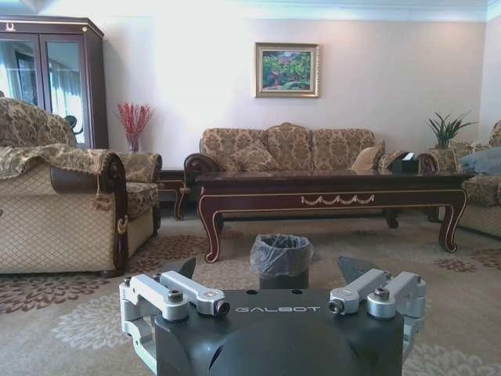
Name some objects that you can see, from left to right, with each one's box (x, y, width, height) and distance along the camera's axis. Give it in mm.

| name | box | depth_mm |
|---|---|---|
| dark wooden cabinet | [0, 16, 109, 132] | 3243 |
| beige patterned armchair | [0, 98, 161, 179] | 1530 |
| red flower arrangement | [117, 102, 36, 50] | 3555 |
| wooden side table | [158, 170, 32, 50] | 3016 |
| floral patterned sofa | [184, 122, 222, 73] | 3585 |
| dark wooden coffee table | [196, 170, 275, 92] | 1807 |
| beige throw pillow | [208, 153, 33, 19] | 3094 |
| beige throw pillow | [232, 140, 47, 32] | 3346 |
| black trash can | [250, 234, 63, 55] | 1239 |
| framed painting | [254, 42, 65, 56] | 3779 |
| beige throw pillow | [351, 141, 34, 29] | 3268 |
| black tissue box | [391, 160, 28, 14] | 2074 |
| floral patterned sofa | [419, 121, 82, 116] | 2292 |
| green potted plant | [427, 112, 51, 37] | 3920 |
| blue cushion | [460, 146, 41, 29] | 2364 |

